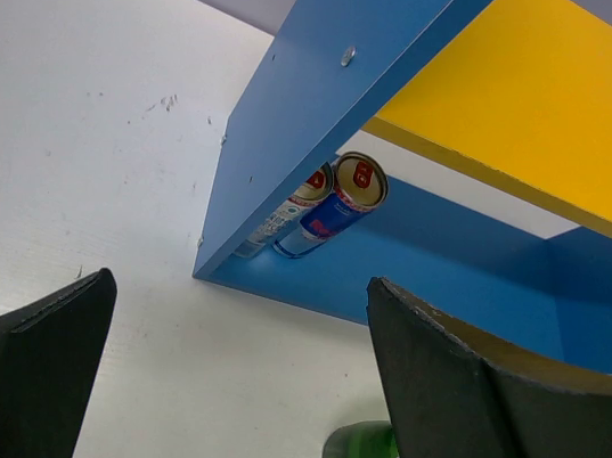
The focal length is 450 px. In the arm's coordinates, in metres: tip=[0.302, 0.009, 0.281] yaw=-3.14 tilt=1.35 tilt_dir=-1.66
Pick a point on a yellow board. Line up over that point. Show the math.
Yellow board: at (515, 106)
Spot straight below the gripper: (124, 381)
Gap right in the image ~ 0.159 m
Gap up in the image ~ 0.127 m
Image right, in the arm's axes = (cos(yaw), sin(yaw)) = (cos(-3.14), sin(-3.14)) = (-1.000, -0.002)
Image up, in the arm's axes = (-sin(yaw), cos(yaw)) = (0.002, -1.000)
Move = gap right * image right + gap up * image up = 0.159 * (-1.000, -0.002) + 0.127 * (0.002, -1.000) = (-0.159, -0.127) m
Target = tip + move = (0.302, 0.009) + (-0.159, -0.127) = (0.143, -0.118) m
Distance to move = sqrt((-0.159)**2 + (-0.127)**2) = 0.203 m
Lined up to begin with (within 0.02 m)? 0.203 >= 0.02, so no
